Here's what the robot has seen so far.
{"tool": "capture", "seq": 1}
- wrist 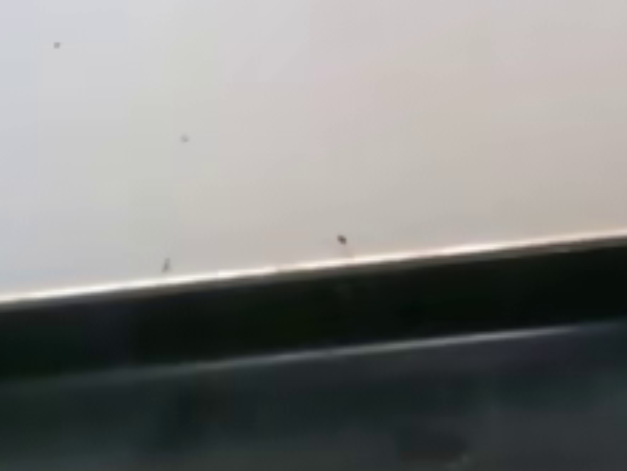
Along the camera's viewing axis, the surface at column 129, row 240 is 513 millimeters out.
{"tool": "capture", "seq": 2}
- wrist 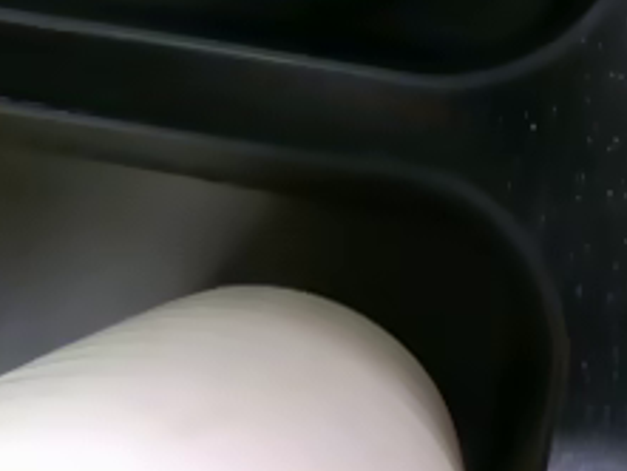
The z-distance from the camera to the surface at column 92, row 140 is 162 millimeters.
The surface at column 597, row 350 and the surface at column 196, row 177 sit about 71 millimeters from each other.
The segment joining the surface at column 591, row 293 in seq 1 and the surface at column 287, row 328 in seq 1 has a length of 159 millimeters.
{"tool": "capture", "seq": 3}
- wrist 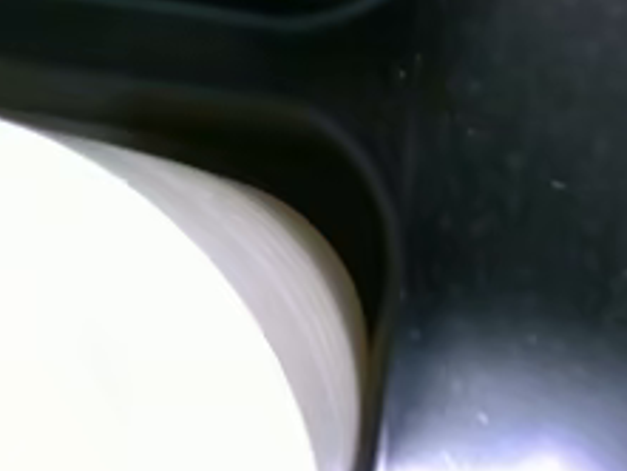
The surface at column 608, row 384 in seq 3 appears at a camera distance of 164 millimeters.
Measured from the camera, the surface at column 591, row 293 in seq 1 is 457 millimeters away.
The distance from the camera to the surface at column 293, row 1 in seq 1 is 462 millimeters.
